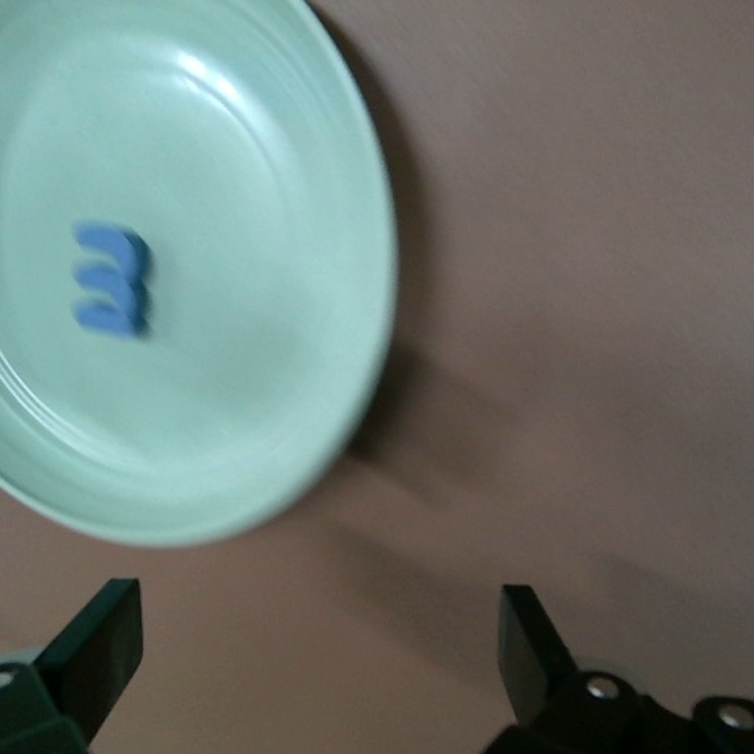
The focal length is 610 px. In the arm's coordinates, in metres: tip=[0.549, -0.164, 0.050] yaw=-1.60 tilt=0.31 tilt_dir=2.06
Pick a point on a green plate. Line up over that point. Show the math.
Green plate: pixel (203, 126)
Going straight down, the gripper lands at: (373, 521)
Gap right in the picture ~ -0.051 m
Gap up in the picture ~ 0.135 m
Picture right, in the arm's axes = (cos(yaw), sin(yaw)) = (cos(-1.60), sin(-1.60)) = (-0.029, -1.000)
Picture up, in the arm's axes = (-sin(yaw), cos(yaw)) = (1.000, -0.029)
Move = gap right * picture right + gap up * picture up = -0.051 * (-0.029, -1.000) + 0.135 * (1.000, -0.029) = (0.136, 0.047) m
Goal = tip + move = (0.549, -0.164) + (0.136, 0.047) = (0.685, -0.117) m
Distance to move = sqrt(0.136**2 + 0.047**2) = 0.144 m
Lined up already (within 0.02 m)? 0.144 >= 0.02, so no
